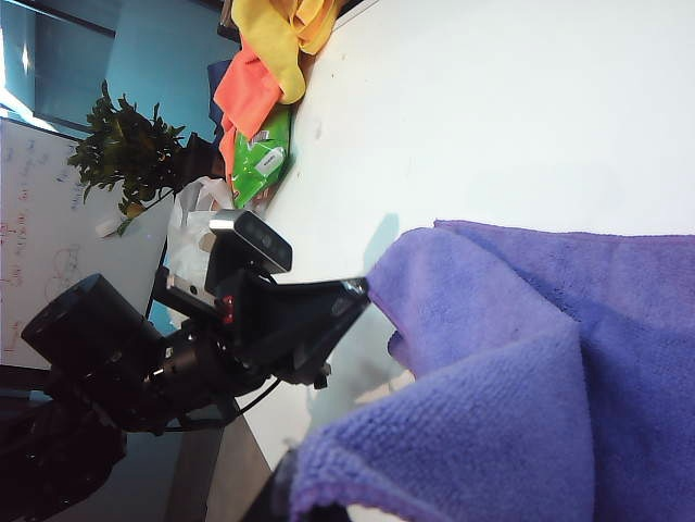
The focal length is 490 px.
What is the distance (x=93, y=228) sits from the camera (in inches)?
100.16

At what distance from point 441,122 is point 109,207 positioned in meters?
2.534

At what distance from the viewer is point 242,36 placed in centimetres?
69.9

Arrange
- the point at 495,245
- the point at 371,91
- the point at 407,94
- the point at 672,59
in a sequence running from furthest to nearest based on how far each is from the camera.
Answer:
the point at 371,91
the point at 407,94
the point at 495,245
the point at 672,59

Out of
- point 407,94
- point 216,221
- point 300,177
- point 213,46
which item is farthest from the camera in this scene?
point 213,46

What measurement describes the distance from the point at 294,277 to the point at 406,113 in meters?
0.260

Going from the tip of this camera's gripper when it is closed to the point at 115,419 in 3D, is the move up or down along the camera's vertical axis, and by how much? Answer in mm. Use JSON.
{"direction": "down", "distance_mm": 71}

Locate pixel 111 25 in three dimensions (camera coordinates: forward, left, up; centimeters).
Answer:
(281.3, 137.6, 132.6)

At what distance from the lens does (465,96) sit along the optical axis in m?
0.376

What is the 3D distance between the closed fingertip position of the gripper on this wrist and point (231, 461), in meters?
3.194

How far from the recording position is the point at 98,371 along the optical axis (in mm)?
323

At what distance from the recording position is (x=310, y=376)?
1.114 ft

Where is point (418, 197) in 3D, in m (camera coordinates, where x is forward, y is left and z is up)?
(0.405, -0.053, 0.051)

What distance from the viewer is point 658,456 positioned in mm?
200

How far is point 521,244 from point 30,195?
8.920 feet

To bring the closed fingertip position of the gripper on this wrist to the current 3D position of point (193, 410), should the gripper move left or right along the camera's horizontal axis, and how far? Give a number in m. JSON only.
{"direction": "left", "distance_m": 0.102}

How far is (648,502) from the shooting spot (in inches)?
7.83

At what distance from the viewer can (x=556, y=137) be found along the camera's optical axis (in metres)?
0.287

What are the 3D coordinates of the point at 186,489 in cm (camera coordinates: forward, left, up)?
(329.0, 111.0, -152.5)

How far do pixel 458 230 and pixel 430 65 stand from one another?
174 mm

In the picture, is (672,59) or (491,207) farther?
(491,207)

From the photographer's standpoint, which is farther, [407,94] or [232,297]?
[407,94]

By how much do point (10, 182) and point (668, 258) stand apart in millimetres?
2817

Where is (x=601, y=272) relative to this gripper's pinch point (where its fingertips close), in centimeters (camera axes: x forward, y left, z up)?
(14.2, -12.7, 3.1)

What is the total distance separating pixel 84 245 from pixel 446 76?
8.490ft

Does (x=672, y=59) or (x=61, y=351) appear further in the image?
(x=61, y=351)

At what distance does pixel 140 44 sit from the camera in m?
2.879
